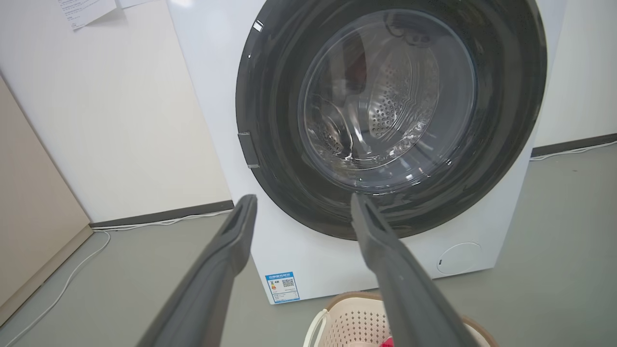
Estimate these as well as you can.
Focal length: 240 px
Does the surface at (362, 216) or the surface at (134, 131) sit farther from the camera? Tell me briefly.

The surface at (134, 131) is the farther one.

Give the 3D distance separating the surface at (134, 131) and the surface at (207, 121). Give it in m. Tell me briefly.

Somewhere around 0.785 m.

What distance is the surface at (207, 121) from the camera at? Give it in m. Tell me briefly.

It's roughly 0.401 m from the lens.

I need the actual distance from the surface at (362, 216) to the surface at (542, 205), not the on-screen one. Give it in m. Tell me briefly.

approx 1.084 m

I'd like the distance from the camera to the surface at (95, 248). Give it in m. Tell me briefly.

1.016 m, roughly.

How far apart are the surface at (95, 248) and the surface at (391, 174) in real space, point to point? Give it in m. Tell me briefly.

Estimated: 1.298 m.

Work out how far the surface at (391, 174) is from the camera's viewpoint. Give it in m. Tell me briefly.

I'd estimate 0.478 m.

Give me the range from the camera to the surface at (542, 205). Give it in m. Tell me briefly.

Looks like 0.791 m.

